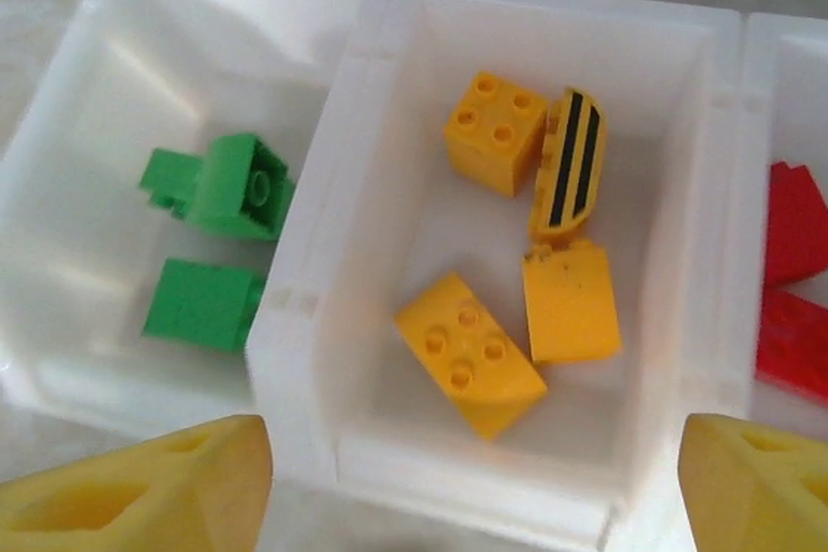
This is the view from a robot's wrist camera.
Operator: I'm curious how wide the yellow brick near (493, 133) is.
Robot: about 4.1 centimeters
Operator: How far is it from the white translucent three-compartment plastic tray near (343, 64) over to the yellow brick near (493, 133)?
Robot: about 6.2 centimeters
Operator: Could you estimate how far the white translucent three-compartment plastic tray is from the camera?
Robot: about 20.0 centimeters
